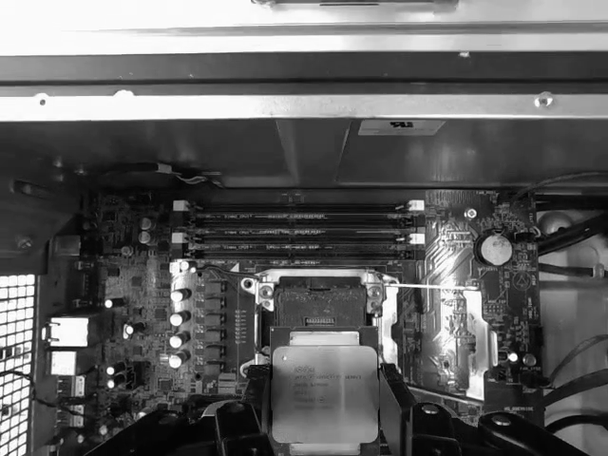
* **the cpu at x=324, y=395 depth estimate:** 5.9 in
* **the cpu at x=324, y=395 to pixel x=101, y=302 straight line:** 6.8 in
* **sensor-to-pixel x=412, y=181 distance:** 9.4 in
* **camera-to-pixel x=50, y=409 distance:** 8.7 in
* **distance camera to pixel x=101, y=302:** 9.7 in
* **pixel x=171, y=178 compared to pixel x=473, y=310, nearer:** Pixel x=473, y=310
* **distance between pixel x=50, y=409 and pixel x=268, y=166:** 7.6 in
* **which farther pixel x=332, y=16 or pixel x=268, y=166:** Pixel x=332, y=16
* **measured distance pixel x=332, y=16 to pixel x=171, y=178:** 6.7 in
